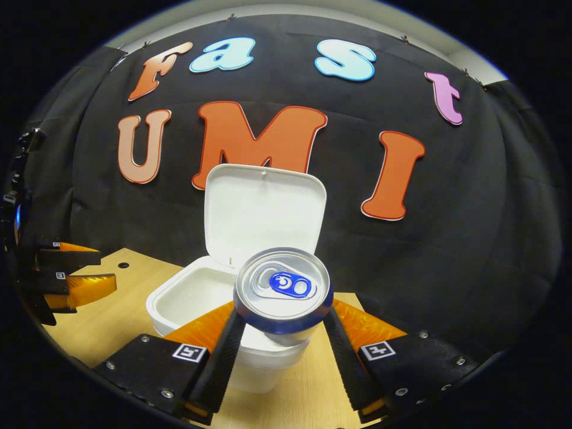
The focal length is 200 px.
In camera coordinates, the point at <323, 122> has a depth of 16.3 in.
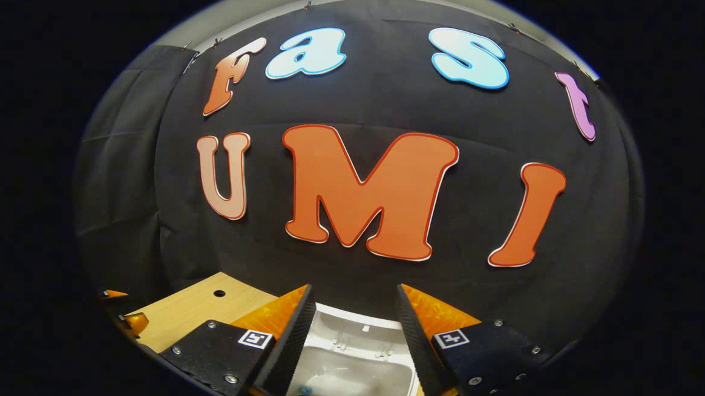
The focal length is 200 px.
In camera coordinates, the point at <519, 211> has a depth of 11.3 in.
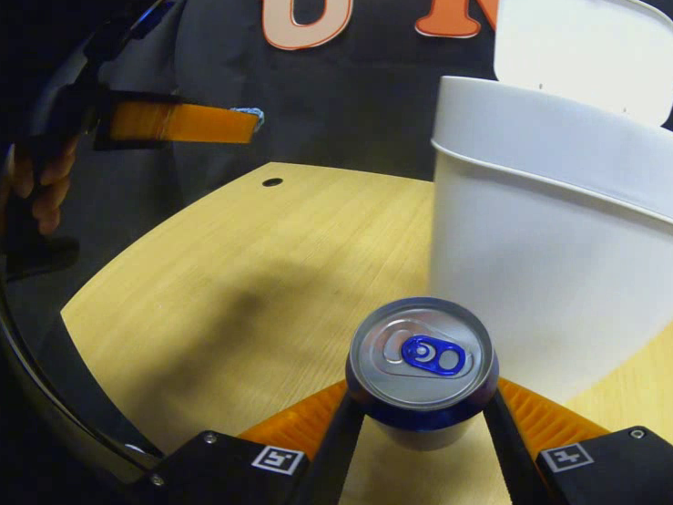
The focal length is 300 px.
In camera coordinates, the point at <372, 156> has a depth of 24.9 in.
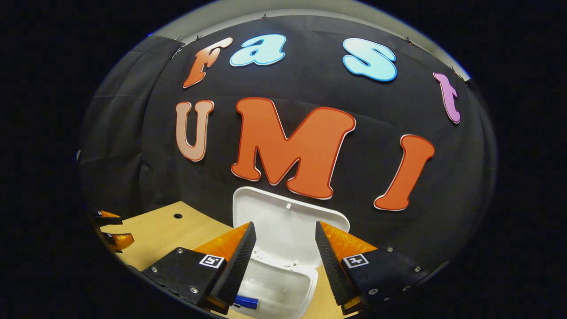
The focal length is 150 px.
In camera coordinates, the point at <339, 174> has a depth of 14.5 in.
